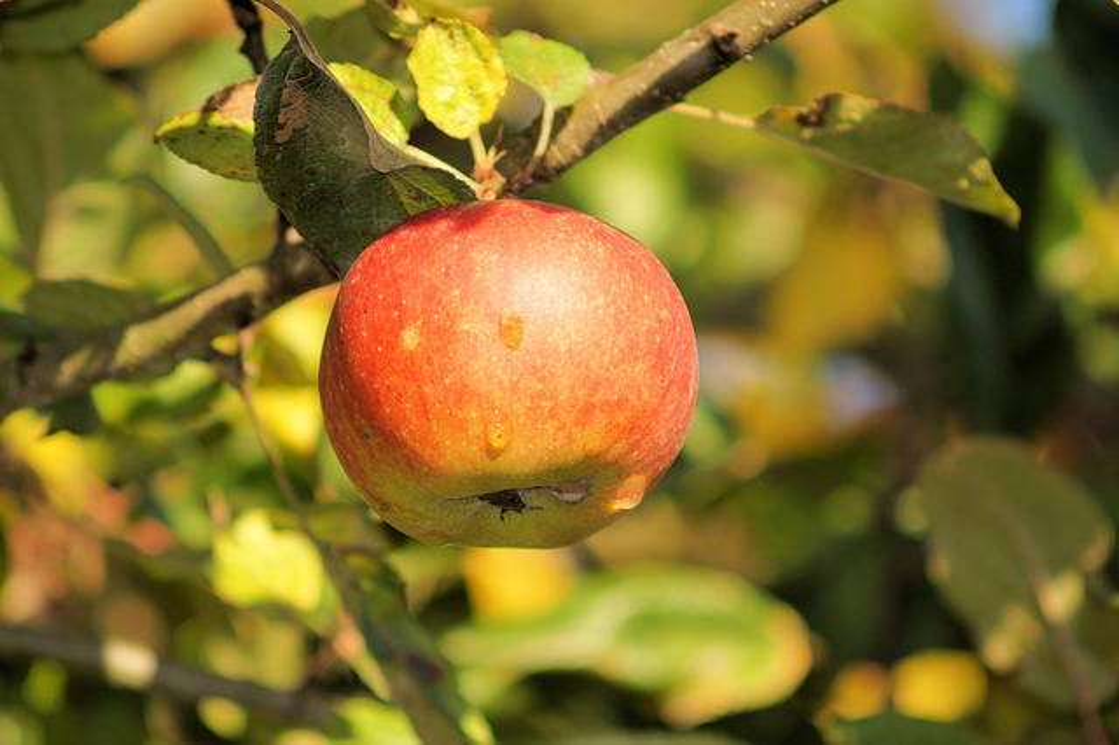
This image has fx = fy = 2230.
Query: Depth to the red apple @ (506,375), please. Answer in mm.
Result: 371mm
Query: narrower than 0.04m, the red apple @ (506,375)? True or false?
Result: false
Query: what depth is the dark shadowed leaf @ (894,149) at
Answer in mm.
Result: 439mm
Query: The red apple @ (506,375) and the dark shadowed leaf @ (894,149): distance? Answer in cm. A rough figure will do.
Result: 11cm
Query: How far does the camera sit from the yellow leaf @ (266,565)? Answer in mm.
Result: 532mm
